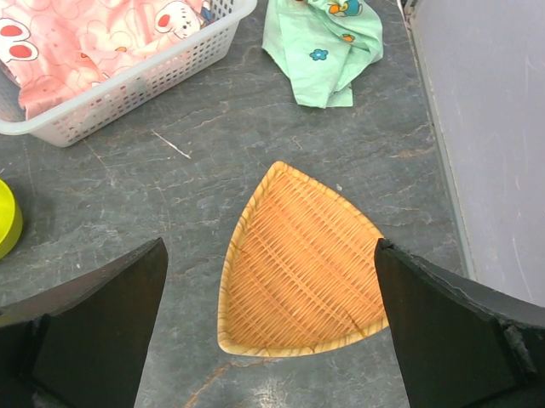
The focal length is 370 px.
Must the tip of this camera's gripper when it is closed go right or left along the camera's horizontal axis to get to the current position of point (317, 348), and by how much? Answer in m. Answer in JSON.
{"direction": "right", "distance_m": 0.047}

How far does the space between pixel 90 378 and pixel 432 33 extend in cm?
68.7

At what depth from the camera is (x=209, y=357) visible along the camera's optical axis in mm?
398

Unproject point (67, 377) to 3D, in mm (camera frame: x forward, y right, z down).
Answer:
(78, -44, 37)

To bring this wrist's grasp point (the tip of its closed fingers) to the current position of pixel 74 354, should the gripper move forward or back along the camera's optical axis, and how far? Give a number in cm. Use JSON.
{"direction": "back", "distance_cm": 6.9}

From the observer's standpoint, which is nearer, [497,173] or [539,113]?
[539,113]

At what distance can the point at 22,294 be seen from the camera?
1.335ft

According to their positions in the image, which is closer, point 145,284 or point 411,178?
point 145,284

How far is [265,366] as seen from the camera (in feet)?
1.31

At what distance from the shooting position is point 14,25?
1.419 ft

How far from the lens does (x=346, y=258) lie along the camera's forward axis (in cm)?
44.1

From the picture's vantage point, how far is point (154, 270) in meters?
0.13

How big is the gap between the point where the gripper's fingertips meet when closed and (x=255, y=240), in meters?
0.28

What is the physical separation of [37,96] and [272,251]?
1.092ft

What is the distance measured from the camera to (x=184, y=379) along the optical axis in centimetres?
38.8

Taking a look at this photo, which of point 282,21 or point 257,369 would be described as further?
point 282,21

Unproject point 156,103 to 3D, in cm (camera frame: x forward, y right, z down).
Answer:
(51.6, -16.3, -14.1)

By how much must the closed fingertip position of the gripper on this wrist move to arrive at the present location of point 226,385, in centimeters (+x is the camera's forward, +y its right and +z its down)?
(24.0, -4.8, 17.6)

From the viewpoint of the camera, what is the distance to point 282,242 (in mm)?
441

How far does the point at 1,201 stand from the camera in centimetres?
42.6

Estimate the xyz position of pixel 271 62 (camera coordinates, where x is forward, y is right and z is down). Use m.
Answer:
(0.560, -0.002, -0.216)

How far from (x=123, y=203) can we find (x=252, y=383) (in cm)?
26.1

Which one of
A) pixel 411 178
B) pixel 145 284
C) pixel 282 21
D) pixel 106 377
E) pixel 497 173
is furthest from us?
pixel 282 21

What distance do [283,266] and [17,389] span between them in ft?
1.23

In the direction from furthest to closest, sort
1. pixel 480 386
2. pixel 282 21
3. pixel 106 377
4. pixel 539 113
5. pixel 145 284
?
pixel 282 21, pixel 539 113, pixel 145 284, pixel 106 377, pixel 480 386

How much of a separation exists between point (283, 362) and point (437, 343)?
0.34 m

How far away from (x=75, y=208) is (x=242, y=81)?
0.29 meters
